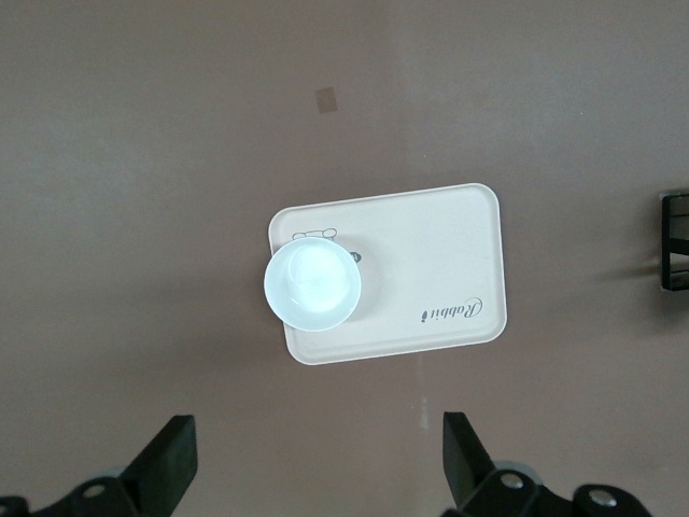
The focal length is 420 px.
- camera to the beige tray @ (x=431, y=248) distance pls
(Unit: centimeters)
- Its depth is about 56.5 cm.
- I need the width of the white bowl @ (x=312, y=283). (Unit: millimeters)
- 120 mm or so.
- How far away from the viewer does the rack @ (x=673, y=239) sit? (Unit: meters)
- Approximately 0.550 m.
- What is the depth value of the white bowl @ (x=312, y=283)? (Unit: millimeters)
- The camera is 555 mm from the white bowl @ (x=312, y=283).
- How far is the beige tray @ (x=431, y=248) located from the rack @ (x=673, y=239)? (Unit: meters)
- I'd say 0.321 m.
